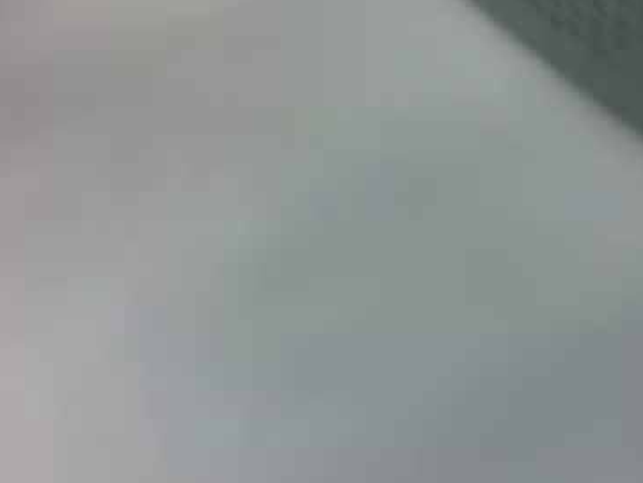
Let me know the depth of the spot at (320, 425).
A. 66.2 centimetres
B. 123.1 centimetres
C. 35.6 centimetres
C. 35.6 centimetres
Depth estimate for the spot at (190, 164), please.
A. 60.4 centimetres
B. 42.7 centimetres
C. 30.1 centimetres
B. 42.7 centimetres
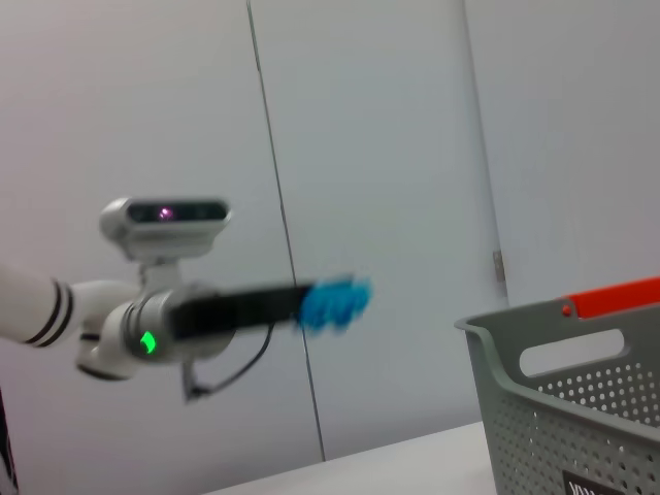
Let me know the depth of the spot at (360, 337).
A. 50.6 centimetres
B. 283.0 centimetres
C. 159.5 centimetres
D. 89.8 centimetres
D. 89.8 centimetres
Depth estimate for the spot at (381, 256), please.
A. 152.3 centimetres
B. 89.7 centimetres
B. 89.7 centimetres
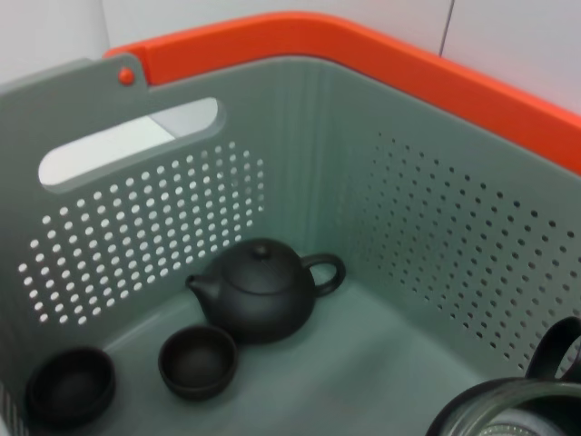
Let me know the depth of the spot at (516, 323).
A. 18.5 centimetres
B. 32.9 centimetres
B. 32.9 centimetres
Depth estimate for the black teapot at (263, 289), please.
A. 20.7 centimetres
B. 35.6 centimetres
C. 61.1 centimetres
B. 35.6 centimetres
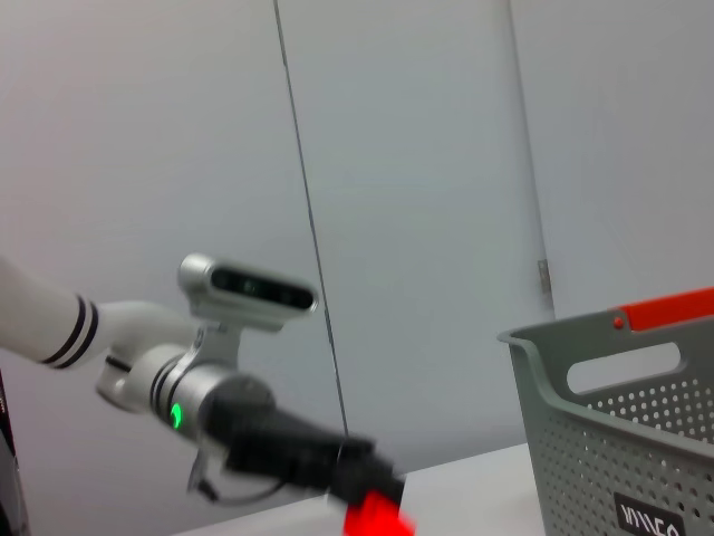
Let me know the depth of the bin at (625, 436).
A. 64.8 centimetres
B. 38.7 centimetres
B. 38.7 centimetres
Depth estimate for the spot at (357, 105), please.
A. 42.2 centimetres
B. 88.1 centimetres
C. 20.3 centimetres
B. 88.1 centimetres
